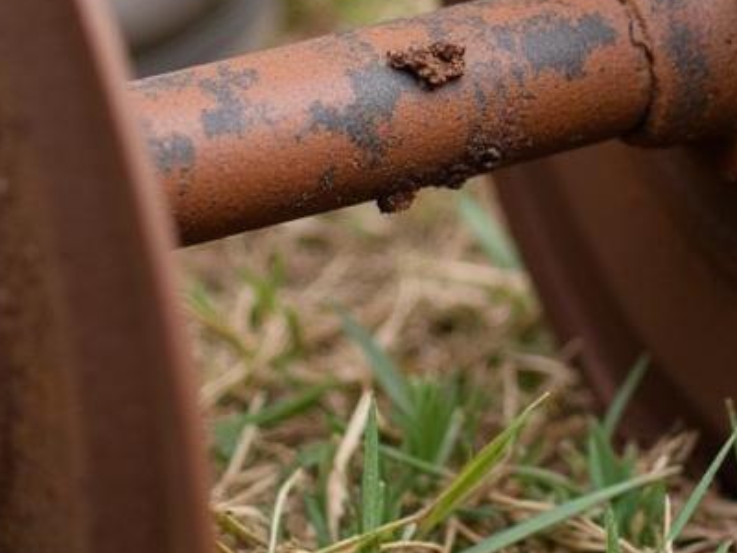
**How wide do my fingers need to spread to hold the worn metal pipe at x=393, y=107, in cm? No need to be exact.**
4 cm

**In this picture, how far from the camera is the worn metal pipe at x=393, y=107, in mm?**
858 mm

